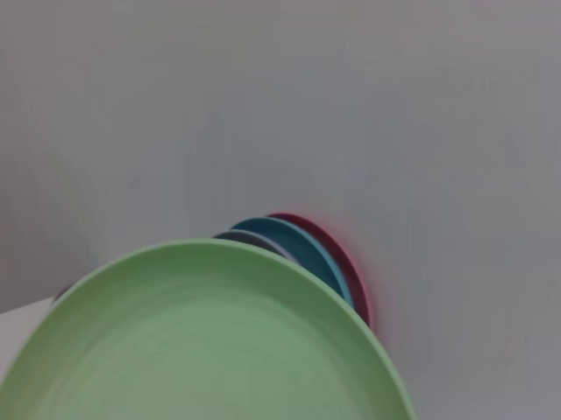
Can you tell how far the spot at 11,27 is from the camera in centimeters? Tell me briefly.
Answer: About 72.1 cm from the camera.
What's the length of the vector from the spot at 11,27 to the spot at 407,234 in centimeters? Tell me briefly.
Answer: 60.4 cm
Q: distance between the spot at 244,119 and the spot at 226,130 in centimeters? Tell me briefly.
Answer: 2.9 cm or so.
How much greater is the camera distance to the spot at 226,130 than to the spot at 383,231 in centimeters? Tell me briefly.
Answer: Depth difference is 9.0 cm.
Tell me the distance between the spot at 383,231 and the spot at 409,307. In centimeters, please. Tell me briefly.
Answer: The distance is about 7.2 cm.
